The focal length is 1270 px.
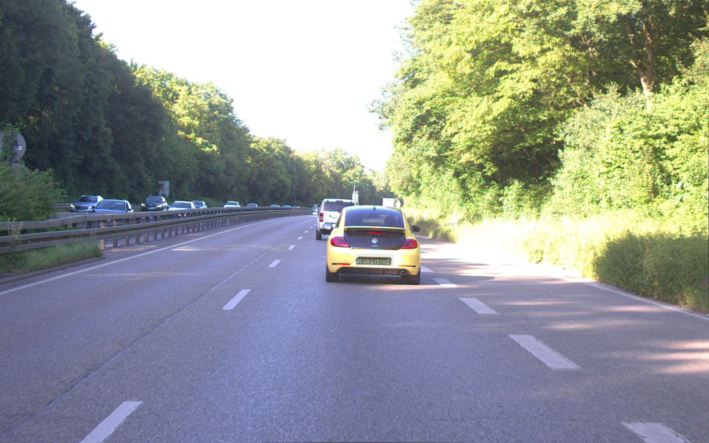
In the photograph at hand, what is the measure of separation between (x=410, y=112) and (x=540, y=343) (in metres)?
48.9

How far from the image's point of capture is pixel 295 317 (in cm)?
1633

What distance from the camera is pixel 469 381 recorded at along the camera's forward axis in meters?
10.9

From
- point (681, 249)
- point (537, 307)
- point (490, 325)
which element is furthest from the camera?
point (681, 249)

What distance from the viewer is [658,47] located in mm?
48747

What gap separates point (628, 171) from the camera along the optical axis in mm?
41550

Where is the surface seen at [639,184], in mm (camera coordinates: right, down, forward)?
(9235, -1056, 40650)

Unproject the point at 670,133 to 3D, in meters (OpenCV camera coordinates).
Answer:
(10.64, -2.77, 42.37)

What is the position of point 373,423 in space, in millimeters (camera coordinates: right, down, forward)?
(148, 1409, 8701)

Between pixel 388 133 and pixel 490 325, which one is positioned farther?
pixel 388 133

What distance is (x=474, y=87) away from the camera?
5447 cm

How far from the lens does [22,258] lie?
74.7 feet

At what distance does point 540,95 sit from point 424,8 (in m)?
12.5

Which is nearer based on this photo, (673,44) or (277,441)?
(277,441)

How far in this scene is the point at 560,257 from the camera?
35030mm

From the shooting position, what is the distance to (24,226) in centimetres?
2273

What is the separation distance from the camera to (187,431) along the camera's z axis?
328 inches

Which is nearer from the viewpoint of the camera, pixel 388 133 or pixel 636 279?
pixel 636 279

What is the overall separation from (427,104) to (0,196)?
38560mm

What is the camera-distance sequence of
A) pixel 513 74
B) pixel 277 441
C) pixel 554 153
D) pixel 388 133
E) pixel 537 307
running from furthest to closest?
pixel 388 133 → pixel 554 153 → pixel 513 74 → pixel 537 307 → pixel 277 441

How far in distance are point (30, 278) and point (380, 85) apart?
55.0 meters

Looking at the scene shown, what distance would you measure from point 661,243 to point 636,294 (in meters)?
1.46

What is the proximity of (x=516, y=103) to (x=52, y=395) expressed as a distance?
42.4 meters
